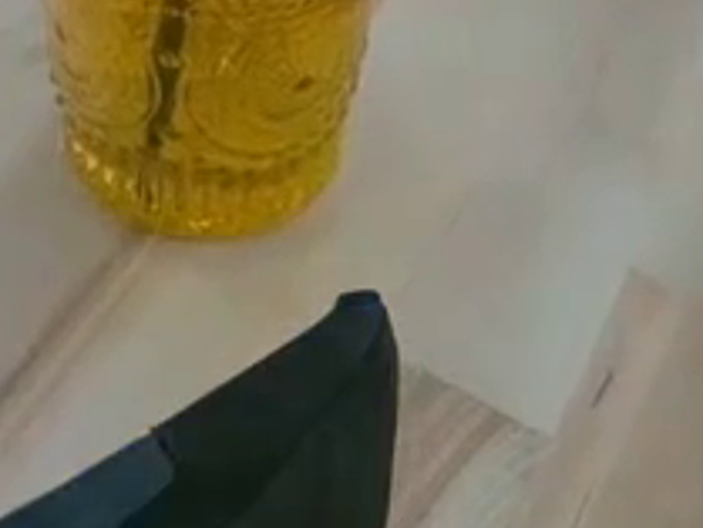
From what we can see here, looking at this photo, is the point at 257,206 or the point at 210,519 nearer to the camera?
the point at 210,519

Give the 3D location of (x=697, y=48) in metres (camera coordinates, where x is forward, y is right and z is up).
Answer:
(0.291, 0.097, 0.060)

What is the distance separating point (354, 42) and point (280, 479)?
0.503 feet

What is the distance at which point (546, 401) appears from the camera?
23.2cm

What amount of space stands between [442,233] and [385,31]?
6.2 cm

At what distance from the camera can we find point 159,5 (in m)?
0.189

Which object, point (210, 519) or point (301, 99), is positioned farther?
point (301, 99)

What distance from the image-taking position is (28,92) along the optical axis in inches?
10.21

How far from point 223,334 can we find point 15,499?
4.8cm

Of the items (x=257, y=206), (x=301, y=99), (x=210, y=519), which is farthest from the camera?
(x=257, y=206)

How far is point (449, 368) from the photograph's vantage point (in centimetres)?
23.5

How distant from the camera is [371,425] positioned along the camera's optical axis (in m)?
0.095

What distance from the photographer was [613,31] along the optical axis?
11.43 inches

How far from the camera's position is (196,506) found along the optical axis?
2.69 inches

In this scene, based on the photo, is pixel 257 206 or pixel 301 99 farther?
pixel 257 206

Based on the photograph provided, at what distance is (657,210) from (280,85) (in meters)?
0.105

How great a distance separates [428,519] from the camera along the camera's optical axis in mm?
218

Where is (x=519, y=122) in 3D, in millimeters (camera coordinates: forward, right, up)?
(271, 43, 36)

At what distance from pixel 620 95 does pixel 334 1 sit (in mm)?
111

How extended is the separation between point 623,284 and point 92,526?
0.652ft

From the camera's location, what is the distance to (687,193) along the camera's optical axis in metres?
0.265

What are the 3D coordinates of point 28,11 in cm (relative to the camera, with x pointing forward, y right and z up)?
(27.1, -7.6, 6.1)

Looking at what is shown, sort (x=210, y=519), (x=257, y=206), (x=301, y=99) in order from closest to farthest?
(x=210, y=519) → (x=301, y=99) → (x=257, y=206)
